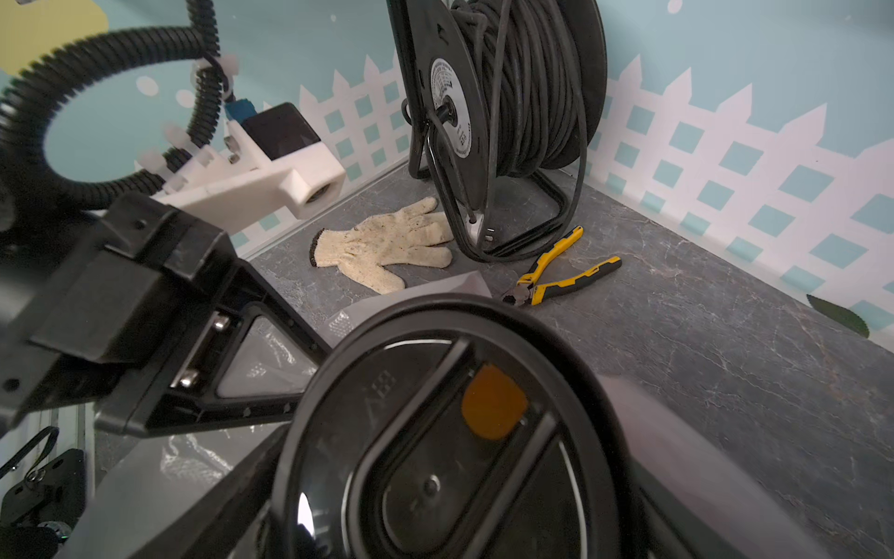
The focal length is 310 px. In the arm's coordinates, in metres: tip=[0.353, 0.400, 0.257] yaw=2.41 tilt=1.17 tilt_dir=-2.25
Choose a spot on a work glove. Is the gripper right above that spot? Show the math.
Work glove: pixel (396, 237)
Going straight down, the gripper lands at: (472, 519)
Gap right in the image ≈ -0.096 m
Gap up in the image ≈ 0.317 m
Image right, in the arm's axes = (cos(yaw), sin(yaw)) = (cos(2.41), sin(2.41)) = (-0.744, 0.668)
Image up, in the arm's axes = (-sin(yaw), cos(yaw)) = (-0.668, -0.744)
Move = gap right × image right + gap up × image up = -0.096 × (-0.744, 0.668) + 0.317 × (-0.668, -0.744) = (-0.140, -0.300) m
New position = tip + move = (0.353, 0.400) + (-0.140, -0.300) = (0.213, 0.100) m
Distance to move = √((-0.140)² + (-0.300)²) = 0.331 m
Lined up (within 0.02 m)? 0.331 ≥ 0.02, so no
